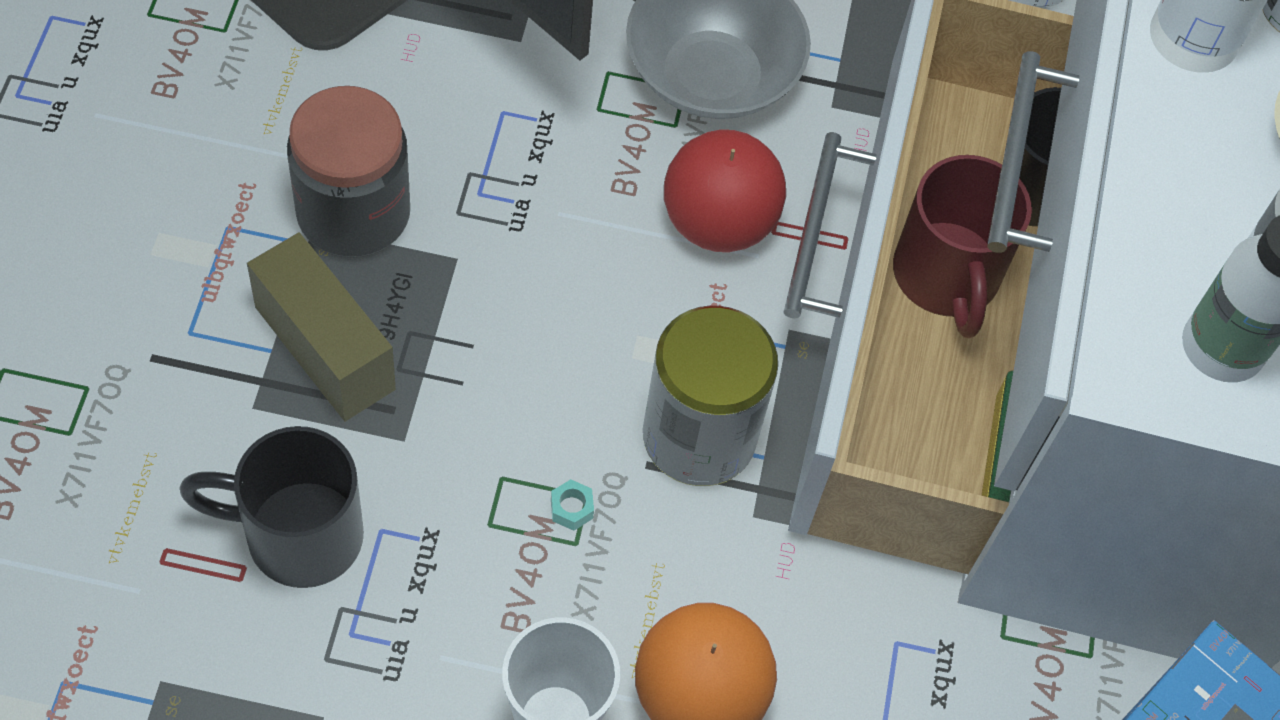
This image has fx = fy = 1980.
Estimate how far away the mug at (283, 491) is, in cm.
125.5
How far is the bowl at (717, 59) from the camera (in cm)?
138.4
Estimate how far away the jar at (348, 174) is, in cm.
133.9
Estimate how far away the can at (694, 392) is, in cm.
118.1
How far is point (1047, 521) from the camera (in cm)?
111.2
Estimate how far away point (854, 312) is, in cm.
118.5
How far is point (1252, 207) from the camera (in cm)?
107.4
